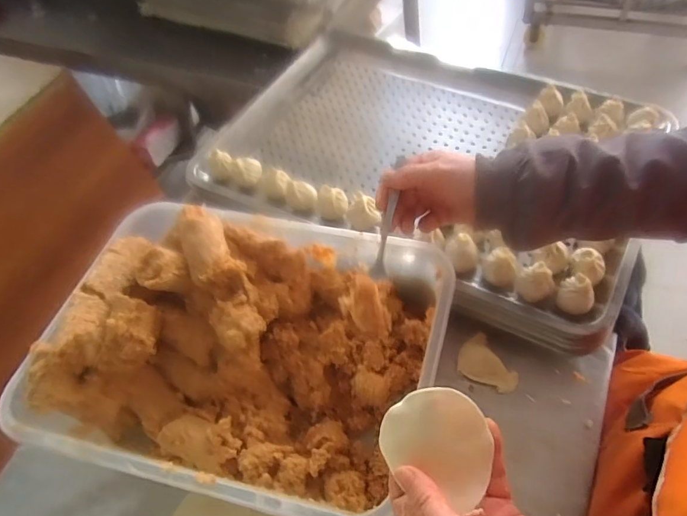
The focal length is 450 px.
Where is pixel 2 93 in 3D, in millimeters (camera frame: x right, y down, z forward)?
(-605, -294, 920)

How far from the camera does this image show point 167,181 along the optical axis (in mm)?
1762

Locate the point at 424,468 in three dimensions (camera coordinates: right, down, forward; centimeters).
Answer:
(5.7, 14.6, 30.3)

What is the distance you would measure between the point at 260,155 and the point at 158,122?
136.4 centimetres

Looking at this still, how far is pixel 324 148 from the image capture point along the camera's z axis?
2.243 ft

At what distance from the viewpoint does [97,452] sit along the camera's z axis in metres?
0.41

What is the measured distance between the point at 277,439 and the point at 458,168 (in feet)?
1.06

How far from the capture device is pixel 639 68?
1.83 meters

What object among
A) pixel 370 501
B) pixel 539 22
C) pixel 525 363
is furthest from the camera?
pixel 539 22

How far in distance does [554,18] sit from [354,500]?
215.2cm

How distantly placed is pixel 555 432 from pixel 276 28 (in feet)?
2.91

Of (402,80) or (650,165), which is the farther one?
(402,80)

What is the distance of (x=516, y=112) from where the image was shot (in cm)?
65.3

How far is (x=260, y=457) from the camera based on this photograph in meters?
0.43

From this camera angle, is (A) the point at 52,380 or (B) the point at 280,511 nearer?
(B) the point at 280,511

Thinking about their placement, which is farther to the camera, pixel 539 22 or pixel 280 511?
pixel 539 22

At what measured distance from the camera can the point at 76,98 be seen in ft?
3.12

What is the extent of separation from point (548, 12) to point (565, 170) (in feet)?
6.49

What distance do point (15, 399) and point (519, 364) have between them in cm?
50.7

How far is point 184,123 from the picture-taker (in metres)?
1.91

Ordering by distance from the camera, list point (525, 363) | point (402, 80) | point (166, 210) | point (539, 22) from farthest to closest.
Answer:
1. point (539, 22)
2. point (402, 80)
3. point (166, 210)
4. point (525, 363)

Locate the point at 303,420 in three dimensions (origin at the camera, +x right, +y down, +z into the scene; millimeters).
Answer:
(-42, 183, 512)

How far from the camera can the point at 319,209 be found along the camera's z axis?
60.2 cm
